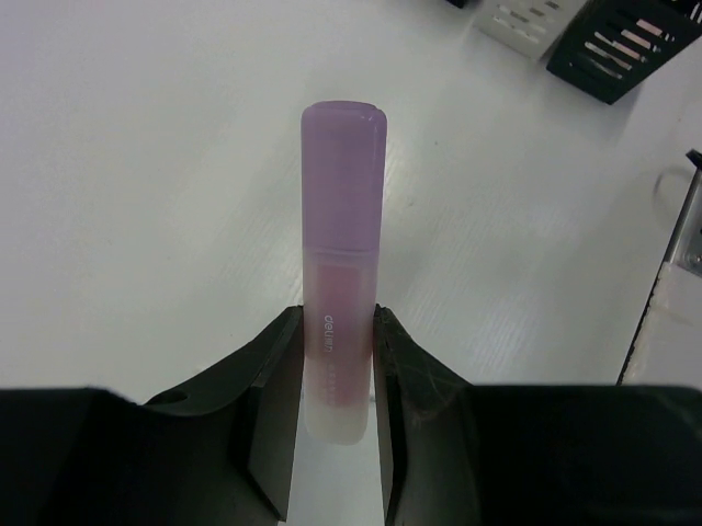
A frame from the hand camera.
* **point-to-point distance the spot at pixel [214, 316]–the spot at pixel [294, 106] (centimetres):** 19.6
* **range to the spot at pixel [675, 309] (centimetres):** 38.4
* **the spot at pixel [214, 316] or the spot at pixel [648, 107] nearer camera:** spot at pixel [214, 316]
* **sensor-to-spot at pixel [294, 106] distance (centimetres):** 38.4
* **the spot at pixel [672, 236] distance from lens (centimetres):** 40.2
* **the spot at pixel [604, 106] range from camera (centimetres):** 41.9
